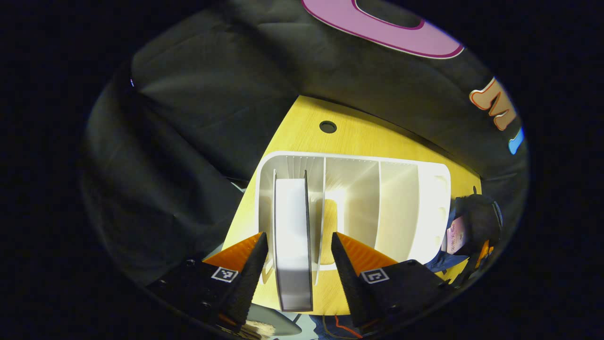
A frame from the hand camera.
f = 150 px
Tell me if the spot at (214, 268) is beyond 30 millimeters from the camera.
yes
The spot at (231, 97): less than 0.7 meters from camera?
yes
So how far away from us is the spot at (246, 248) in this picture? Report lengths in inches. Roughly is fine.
4 inches
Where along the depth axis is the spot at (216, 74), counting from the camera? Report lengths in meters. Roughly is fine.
0.25 meters
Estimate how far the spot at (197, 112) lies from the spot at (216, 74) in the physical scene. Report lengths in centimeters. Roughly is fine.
13 centimeters
